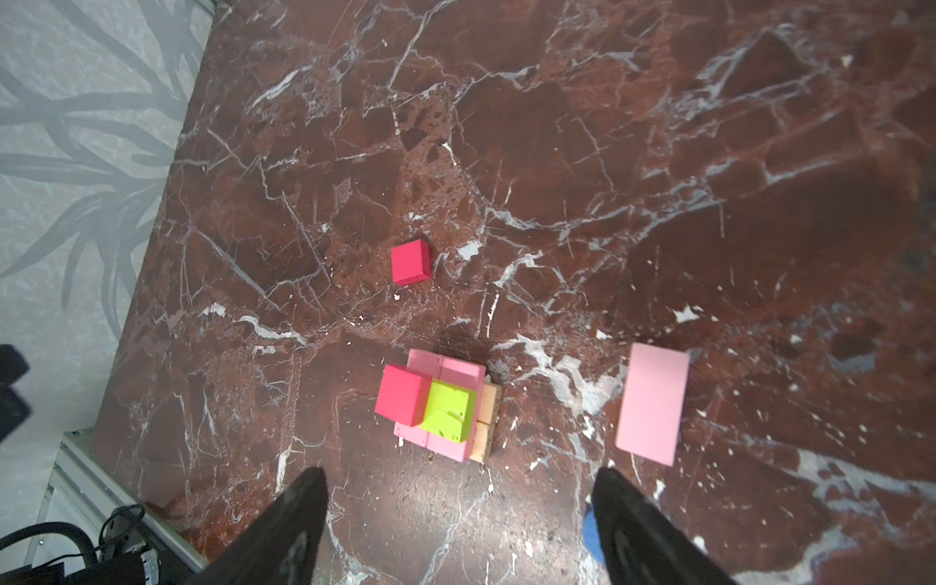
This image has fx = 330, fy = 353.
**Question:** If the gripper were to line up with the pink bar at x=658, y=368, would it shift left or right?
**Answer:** right

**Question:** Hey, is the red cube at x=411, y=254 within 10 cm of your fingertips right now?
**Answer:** no

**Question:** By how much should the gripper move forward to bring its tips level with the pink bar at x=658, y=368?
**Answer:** 9.3 cm

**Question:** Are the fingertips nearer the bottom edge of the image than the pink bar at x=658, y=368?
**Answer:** yes

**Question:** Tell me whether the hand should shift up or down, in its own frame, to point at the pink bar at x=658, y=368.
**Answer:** down

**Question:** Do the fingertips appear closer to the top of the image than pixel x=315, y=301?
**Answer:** no

